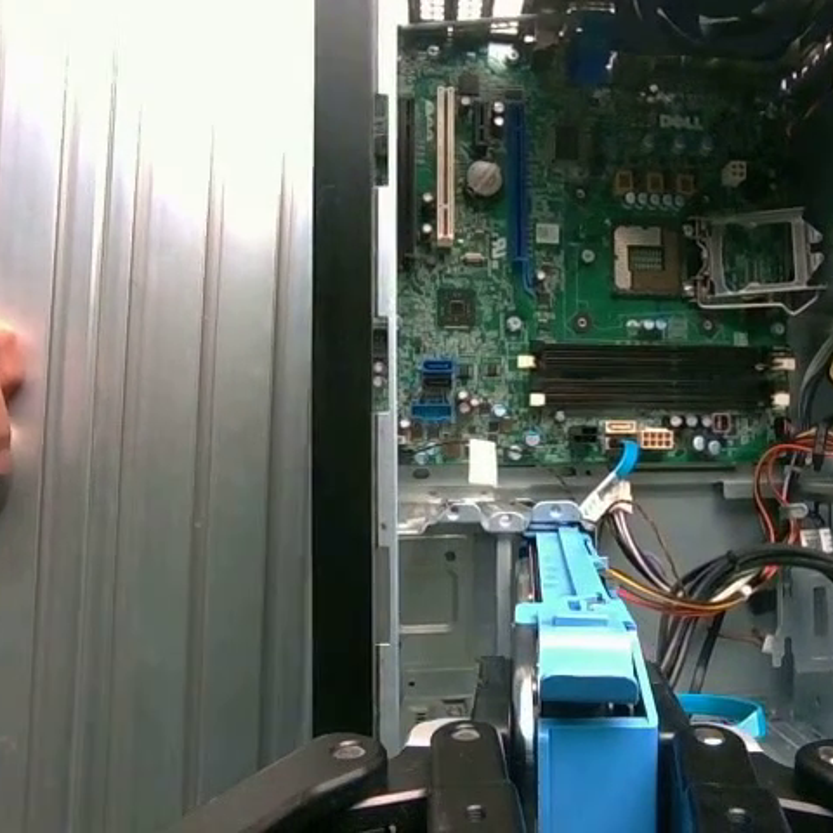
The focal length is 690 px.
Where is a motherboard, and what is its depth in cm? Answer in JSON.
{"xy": [568, 212], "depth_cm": 39.3}
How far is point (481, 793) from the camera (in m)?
0.095
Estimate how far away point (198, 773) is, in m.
0.372
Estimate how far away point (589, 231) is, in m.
0.394
